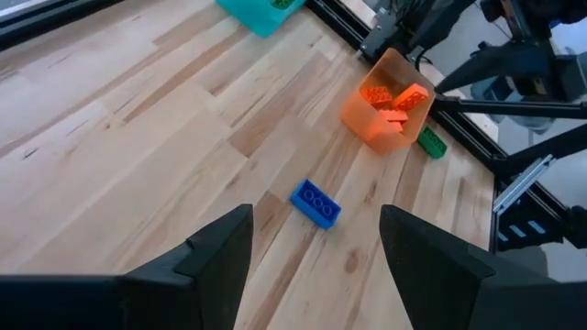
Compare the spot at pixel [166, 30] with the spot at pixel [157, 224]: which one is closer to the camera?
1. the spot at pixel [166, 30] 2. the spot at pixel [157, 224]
2

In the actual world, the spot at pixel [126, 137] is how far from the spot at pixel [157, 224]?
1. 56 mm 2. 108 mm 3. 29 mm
2

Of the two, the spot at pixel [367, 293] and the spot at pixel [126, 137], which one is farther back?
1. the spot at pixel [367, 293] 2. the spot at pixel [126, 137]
1

